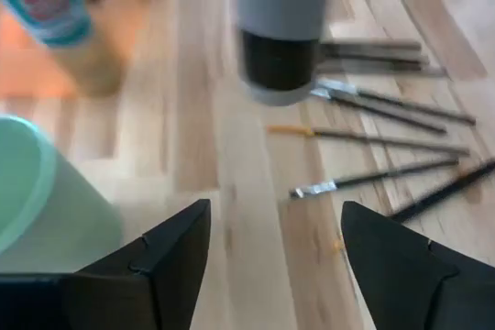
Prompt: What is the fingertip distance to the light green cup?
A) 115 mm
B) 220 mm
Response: A

